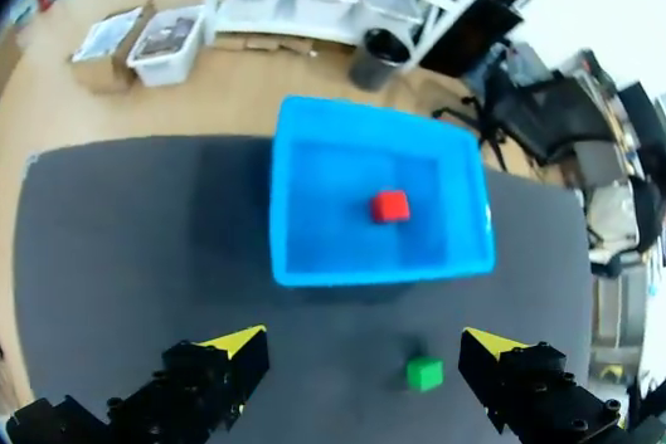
Input: Can I get the width of the red cube near (389, 206)? Answer in m.
Output: 0.041 m
Input: Estimate the real-world distance between the box near (296, 229) and the green cube near (424, 371). Answer in m.
Output: 0.210 m
